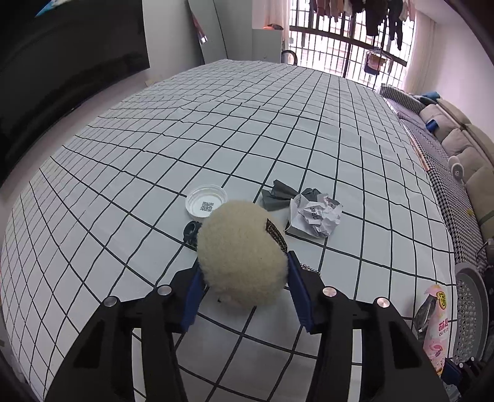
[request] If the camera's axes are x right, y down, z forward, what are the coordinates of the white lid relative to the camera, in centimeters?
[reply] -4.4, -0.7, 18.7
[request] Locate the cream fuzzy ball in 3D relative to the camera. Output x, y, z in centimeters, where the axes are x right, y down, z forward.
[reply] -0.1, 3.0, 9.4
